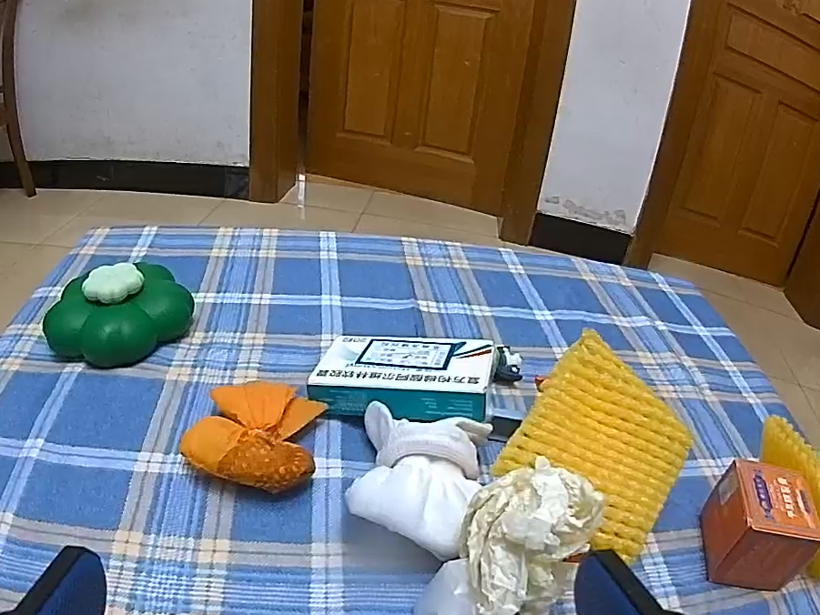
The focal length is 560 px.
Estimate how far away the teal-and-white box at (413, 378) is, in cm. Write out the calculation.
Actual size ≈ 8.9 cm
Edge pixels: (309, 376), (489, 381)
Size in the image = √((489 − 309)² + (381 − 376)²) = 180 px
Distance = focal length × actual size / size in the image = 560 × 8.9 / 180 = 27.7 cm
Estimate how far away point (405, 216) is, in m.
1.872
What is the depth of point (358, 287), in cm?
39.3
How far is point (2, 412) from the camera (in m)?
0.272
